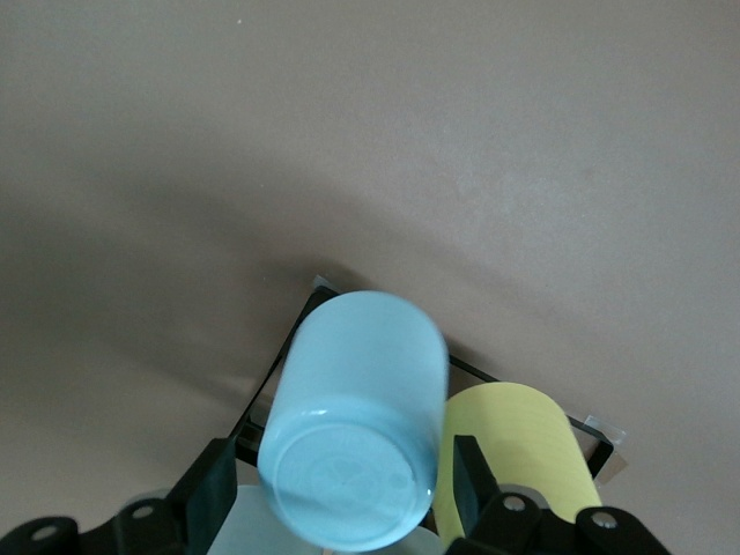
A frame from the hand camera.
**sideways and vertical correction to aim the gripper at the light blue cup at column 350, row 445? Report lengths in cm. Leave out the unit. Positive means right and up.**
+0.3, +1.1

